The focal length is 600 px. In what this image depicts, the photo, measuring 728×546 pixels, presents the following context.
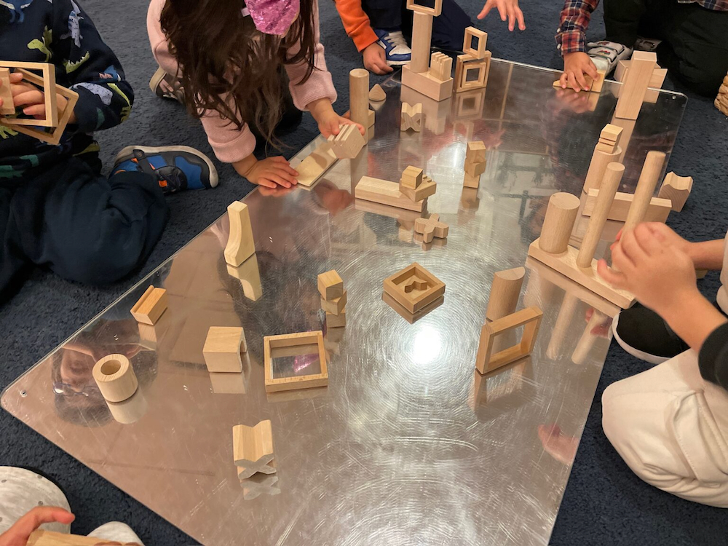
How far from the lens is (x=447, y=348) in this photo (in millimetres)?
743

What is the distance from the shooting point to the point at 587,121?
118 cm

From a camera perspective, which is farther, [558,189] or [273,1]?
[558,189]

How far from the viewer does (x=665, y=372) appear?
687 mm

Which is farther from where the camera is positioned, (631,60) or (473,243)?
(631,60)

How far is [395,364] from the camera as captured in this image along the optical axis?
0.73 meters

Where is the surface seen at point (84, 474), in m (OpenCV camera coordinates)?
(-0.35, 0.25, 0.74)

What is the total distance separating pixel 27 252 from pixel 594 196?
905mm

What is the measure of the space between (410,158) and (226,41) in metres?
0.39

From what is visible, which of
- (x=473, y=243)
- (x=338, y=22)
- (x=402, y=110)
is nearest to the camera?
(x=473, y=243)

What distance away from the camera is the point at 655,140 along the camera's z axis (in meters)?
1.14

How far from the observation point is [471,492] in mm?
610

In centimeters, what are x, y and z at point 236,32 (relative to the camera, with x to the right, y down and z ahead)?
(-17, -32, 80)

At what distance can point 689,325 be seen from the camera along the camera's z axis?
23.4 inches

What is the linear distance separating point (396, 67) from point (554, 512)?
1197 mm

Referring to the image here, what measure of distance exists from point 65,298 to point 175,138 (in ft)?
1.58

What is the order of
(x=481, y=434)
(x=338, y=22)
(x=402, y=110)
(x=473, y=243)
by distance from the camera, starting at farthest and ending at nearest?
(x=338, y=22) → (x=402, y=110) → (x=473, y=243) → (x=481, y=434)

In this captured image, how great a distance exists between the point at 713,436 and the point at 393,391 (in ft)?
1.12

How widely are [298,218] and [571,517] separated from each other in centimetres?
57

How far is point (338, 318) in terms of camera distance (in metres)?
0.76

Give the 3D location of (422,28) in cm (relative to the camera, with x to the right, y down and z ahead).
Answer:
(11, -47, 116)

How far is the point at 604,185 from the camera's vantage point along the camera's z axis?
72cm

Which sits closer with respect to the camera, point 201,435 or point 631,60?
point 201,435
